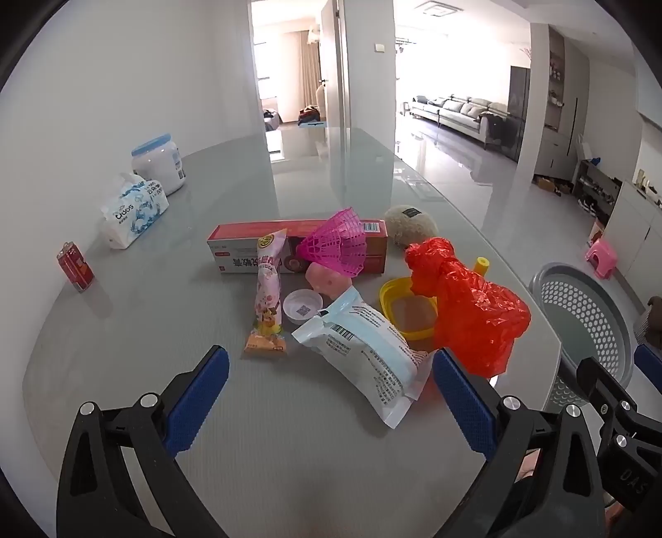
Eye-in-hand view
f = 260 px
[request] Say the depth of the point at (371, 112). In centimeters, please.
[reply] 187.0 cm
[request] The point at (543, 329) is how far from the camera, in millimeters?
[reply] 212 mm
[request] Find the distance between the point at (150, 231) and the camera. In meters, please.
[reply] 0.415 m
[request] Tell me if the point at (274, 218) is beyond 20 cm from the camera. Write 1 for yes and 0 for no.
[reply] 1
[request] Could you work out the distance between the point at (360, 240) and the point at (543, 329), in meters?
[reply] 0.238 m
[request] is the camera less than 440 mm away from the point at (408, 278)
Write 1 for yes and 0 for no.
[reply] 1
